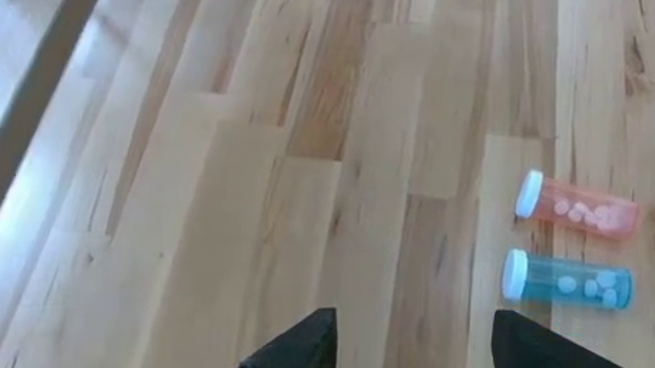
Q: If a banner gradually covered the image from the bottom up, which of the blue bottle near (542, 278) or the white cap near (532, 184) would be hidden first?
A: the blue bottle
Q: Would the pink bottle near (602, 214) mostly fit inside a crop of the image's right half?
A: yes
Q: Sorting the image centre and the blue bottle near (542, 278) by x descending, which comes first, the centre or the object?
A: the object
